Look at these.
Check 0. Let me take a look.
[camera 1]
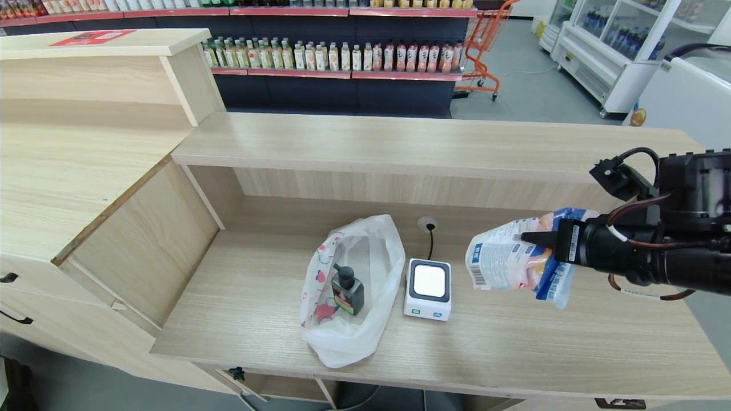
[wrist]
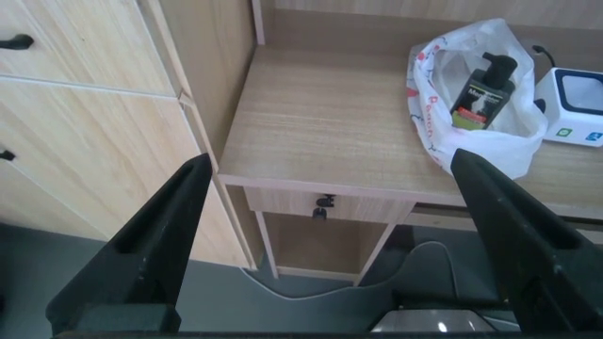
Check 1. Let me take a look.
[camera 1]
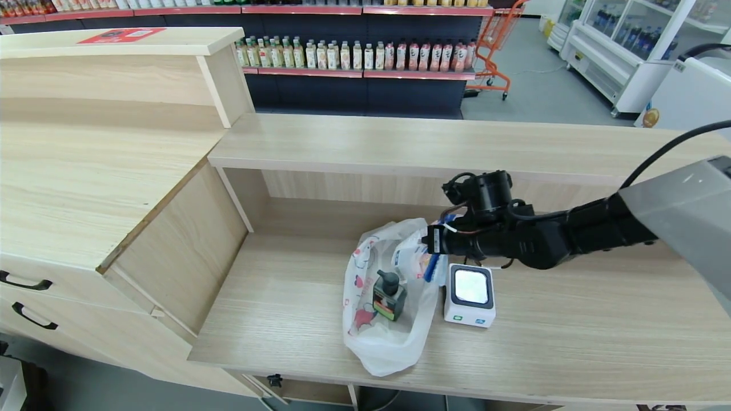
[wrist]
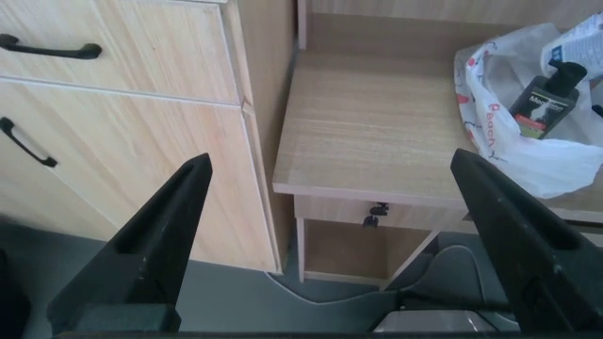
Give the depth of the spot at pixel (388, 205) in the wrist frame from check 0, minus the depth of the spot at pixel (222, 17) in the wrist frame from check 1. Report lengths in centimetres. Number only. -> 22.4
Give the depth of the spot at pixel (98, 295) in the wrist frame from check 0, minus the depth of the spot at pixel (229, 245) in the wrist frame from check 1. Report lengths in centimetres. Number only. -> -77.5
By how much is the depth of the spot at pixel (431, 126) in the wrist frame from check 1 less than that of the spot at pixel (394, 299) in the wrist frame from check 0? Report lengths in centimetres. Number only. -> 50.7
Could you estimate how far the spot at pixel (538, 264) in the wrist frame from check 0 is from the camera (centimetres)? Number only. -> 8.1
